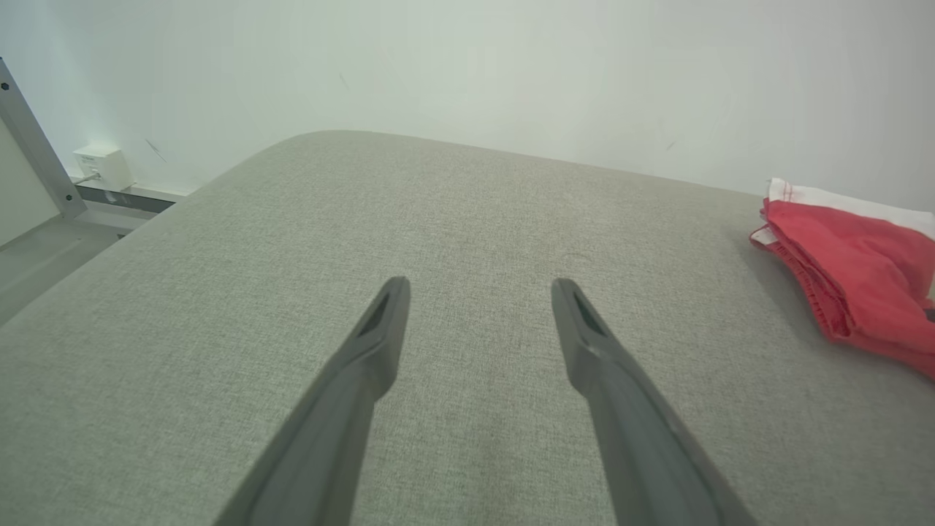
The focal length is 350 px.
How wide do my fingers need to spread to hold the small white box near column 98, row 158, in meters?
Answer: Somewhere near 0.090 m.
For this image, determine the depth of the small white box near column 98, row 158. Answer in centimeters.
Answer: About 70.2 cm.
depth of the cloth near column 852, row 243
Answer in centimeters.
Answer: The camera is 24.5 cm from the cloth near column 852, row 243.
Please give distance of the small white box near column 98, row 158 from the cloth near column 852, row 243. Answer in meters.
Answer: About 1.181 m.
